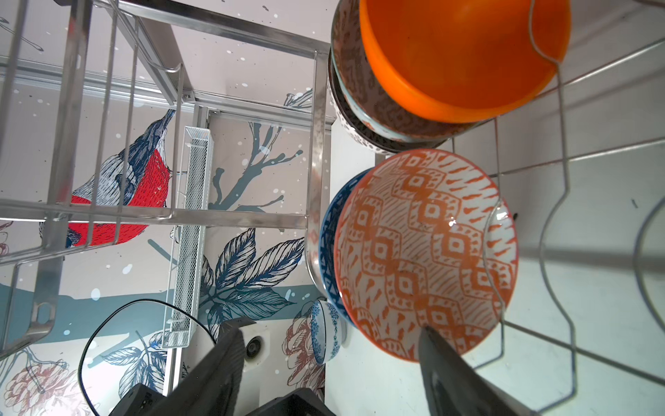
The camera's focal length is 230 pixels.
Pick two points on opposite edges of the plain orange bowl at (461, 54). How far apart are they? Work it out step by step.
Actual span ≈ 9.3 cm
Edge pixels: (369, 61), (548, 61)
Apparent span = 548 − 369 = 179 px
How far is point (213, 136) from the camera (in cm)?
64.3
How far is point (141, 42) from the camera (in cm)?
40.0
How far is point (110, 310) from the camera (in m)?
0.54
